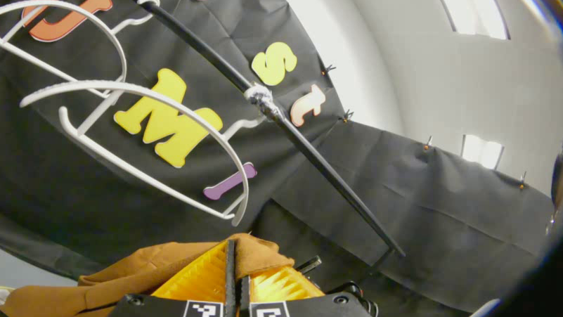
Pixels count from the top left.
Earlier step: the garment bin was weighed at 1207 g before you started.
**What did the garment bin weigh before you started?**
1207 g

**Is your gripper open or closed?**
Your gripper looks closed, with its jaws together and brown cloth at the tips.

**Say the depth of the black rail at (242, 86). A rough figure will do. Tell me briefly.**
Around 0.25 meters.

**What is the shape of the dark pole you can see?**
It is long, straight and thin.

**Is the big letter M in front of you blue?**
No, it's yellow.

